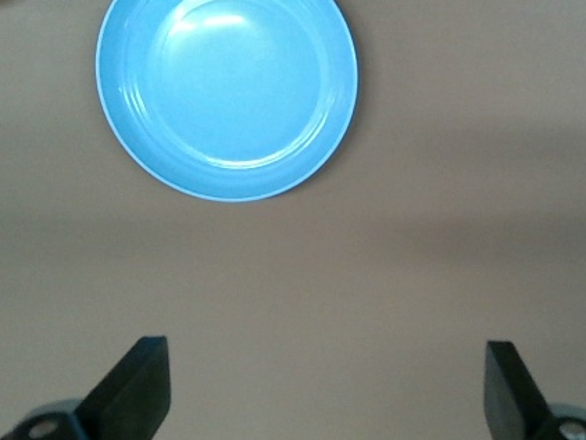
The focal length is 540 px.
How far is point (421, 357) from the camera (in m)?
0.493
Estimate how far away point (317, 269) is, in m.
0.471
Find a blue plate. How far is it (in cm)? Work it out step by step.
Location: (227, 71)
Endpoints: (95, 71), (357, 71)
Size in the image = 357 − 95 = 262 px
Actual size ≈ 20.0 cm
Depth = focal length × actual size ÷ size in the image = 540 × 20.0 ÷ 262 = 41.2 cm
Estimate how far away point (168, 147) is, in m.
0.432
